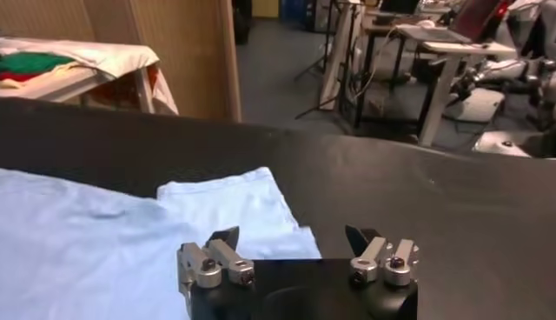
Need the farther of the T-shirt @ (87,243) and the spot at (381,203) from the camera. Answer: the spot at (381,203)
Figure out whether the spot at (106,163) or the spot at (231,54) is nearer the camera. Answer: the spot at (106,163)
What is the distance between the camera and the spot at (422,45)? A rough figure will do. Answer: 133 cm
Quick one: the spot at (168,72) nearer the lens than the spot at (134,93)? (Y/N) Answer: N
